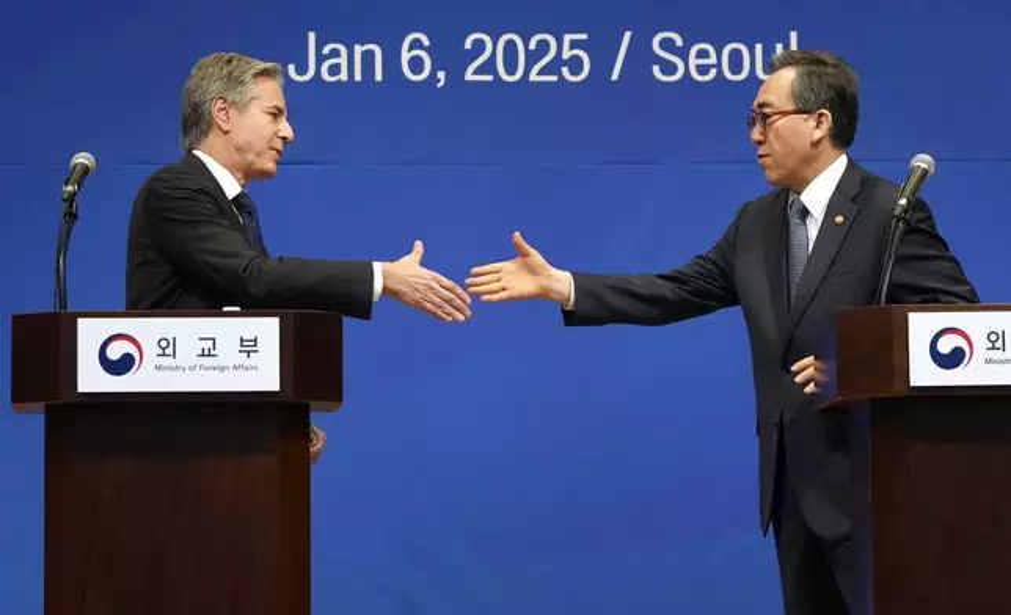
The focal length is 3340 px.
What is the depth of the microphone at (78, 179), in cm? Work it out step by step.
Opposite edges: (83, 151), (69, 200)
Physical span parallel to the image plane ≈ 9.6 cm
Span in the image = √((83 − 69)² + (200 − 151)²) = 51 px
Distance = focal length × physical span / span in the image = 3340 × 9.6 / 51 = 628.7 cm
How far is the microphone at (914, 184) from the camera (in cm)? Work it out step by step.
Opposite edges: (926, 153), (903, 215)
Physical span parallel to the image plane ≈ 12.1 cm
Span in the image = √((926 − 903)² + (215 − 153)²) = 66 px
Distance = focal length × physical span / span in the image = 3340 × 12.1 / 66 = 612.3 cm
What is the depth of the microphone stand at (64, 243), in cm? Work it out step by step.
Opposite edges: (71, 195), (58, 311)
Physical span parallel to the image plane ≈ 21.5 cm
Span in the image = √((71 − 58)² + (311 − 195)²) = 117 px
Distance = focal length × physical span / span in the image = 3340 × 21.5 / 117 = 613.8 cm
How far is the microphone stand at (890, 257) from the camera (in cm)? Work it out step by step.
Opposite edges: (906, 197), (877, 305)
Physical span parallel to the image plane ≈ 20.1 cm
Span in the image = √((906 − 877)² + (305 − 197)²) = 112 px
Distance = focal length × physical span / span in the image = 3340 × 20.1 / 112 = 599.4 cm
